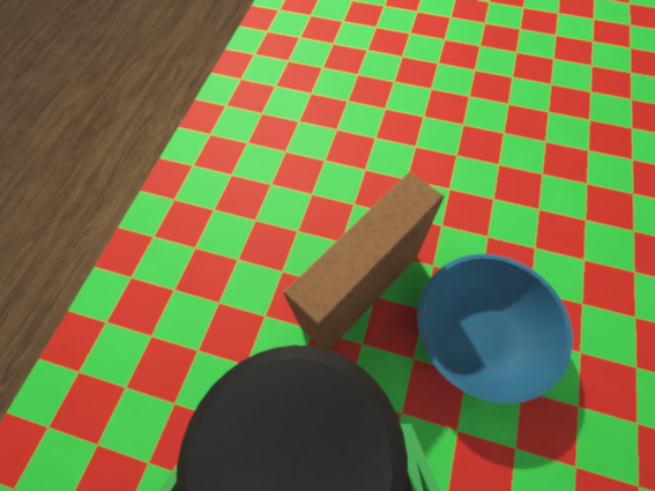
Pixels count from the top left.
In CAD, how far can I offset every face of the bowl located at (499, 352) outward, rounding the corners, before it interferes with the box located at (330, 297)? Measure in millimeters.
18 millimeters
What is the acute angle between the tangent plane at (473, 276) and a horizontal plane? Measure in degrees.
56°
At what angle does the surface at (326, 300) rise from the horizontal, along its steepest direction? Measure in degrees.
0°
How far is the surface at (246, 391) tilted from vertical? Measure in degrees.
90°
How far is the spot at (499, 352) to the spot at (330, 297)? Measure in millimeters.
122 millimeters
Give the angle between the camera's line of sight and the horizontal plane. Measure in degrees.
63°
